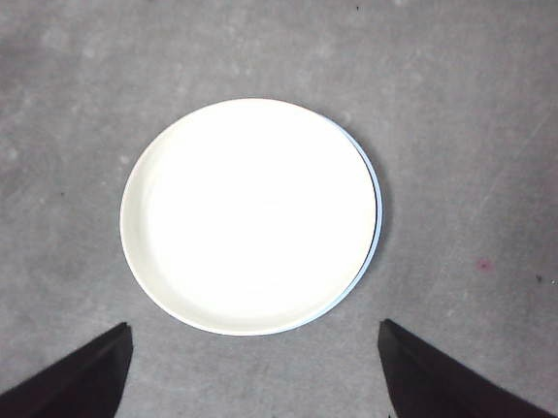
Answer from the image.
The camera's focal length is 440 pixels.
- Give me the width of the white plate at 247,215, please. (Unit: mm)
= 223
- i need the depth for the white plate at 247,215
(Unit: mm)
= 375
- Tell me how far into the scene the blue plate at 377,217 sits, measured from the camera. (Unit: mm)
= 337
